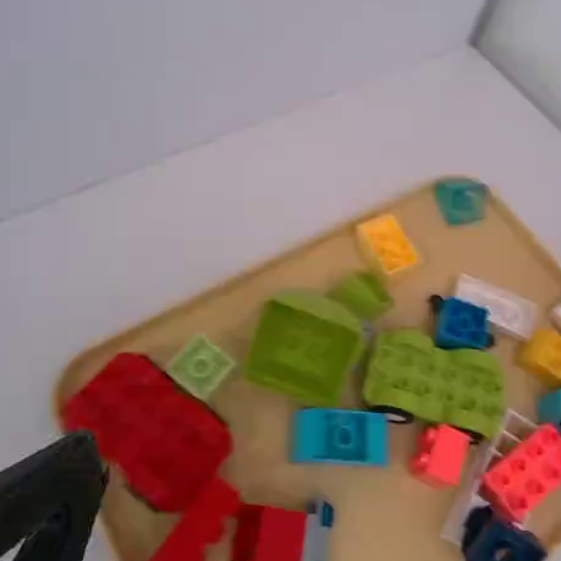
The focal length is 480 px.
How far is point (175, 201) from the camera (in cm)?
38.8
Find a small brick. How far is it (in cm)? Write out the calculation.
Location: (389, 245)
Opposite edges: (370, 218), (402, 270)
Apparent size = √((402 - 370)² + (270 - 218)²) = 61 px
Real size ≈ 4.9 cm
Depth = focal length × real size / apparent size = 480 × 4.9 / 61 = 38.6 cm
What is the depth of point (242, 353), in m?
0.334
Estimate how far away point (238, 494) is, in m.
0.263
